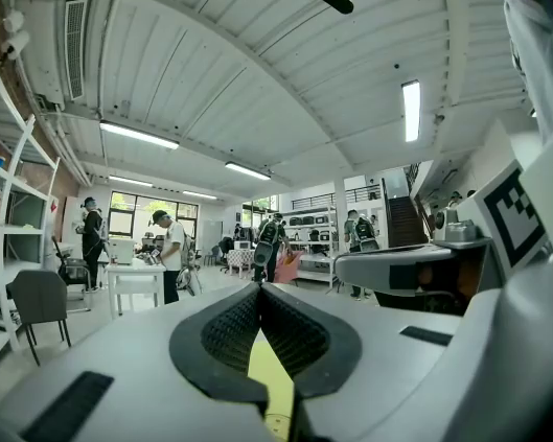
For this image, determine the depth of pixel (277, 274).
3.20 metres
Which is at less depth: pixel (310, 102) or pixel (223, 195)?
Pixel (310, 102)
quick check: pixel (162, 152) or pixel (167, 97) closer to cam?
Pixel (167, 97)
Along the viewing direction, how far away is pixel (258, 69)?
1.17 metres
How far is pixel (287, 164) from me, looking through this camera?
3.85 metres
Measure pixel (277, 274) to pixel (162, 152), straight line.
3.62 metres
